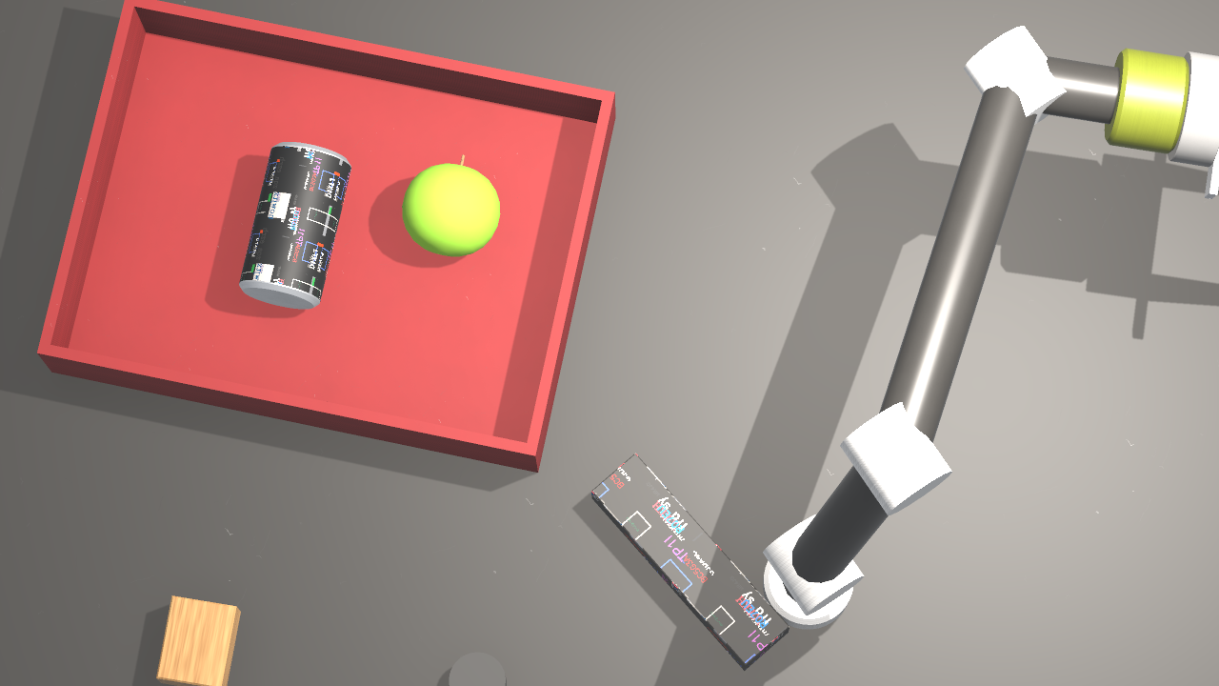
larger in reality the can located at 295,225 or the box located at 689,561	The box
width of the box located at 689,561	0.05 metres
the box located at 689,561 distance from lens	2.91 metres
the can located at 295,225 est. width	0.06 metres
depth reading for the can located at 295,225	2.94 metres
